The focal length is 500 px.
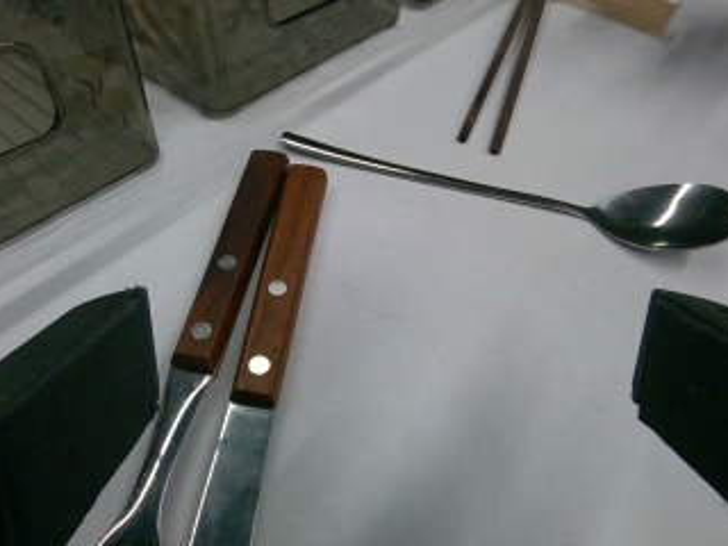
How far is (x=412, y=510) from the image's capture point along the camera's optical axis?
0.428ft

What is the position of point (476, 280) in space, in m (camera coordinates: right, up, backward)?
(0.041, -0.003, -0.182)

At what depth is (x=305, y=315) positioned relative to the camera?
6.47 inches

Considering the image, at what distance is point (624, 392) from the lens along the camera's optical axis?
16.0 centimetres

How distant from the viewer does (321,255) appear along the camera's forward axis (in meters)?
0.18

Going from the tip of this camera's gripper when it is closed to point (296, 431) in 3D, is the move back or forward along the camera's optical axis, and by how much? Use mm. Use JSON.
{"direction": "forward", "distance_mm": 26}

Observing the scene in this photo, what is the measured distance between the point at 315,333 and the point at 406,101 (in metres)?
0.14

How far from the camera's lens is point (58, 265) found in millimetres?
166

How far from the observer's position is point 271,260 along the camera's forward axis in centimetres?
16.5

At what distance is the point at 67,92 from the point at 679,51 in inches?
13.70

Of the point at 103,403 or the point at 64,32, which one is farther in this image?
the point at 64,32

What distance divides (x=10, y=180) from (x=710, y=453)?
0.640 feet

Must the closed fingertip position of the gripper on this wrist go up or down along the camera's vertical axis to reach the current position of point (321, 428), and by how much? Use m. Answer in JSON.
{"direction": "down", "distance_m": 0.037}

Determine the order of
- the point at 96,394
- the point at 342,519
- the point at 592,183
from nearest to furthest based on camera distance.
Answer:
the point at 96,394 < the point at 342,519 < the point at 592,183

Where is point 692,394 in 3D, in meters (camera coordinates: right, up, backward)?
(0.050, -0.019, -0.077)

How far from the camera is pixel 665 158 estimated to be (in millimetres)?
243

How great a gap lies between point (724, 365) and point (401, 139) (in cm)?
17.9

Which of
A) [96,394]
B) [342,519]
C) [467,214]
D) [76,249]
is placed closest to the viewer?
[96,394]

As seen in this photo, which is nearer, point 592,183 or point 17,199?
point 17,199

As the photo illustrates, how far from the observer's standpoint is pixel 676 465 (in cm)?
14.6

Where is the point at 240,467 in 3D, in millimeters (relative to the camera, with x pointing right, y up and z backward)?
(-32, -51, -127)

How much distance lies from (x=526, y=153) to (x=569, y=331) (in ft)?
0.32

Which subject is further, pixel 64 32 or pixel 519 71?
pixel 519 71

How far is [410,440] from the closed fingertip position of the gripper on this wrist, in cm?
5.0

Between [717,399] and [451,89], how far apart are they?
22.2cm

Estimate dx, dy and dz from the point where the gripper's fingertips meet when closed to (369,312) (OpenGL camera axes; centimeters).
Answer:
(-0.5, -0.6, -5.4)

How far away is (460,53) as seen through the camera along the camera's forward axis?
28.7 cm
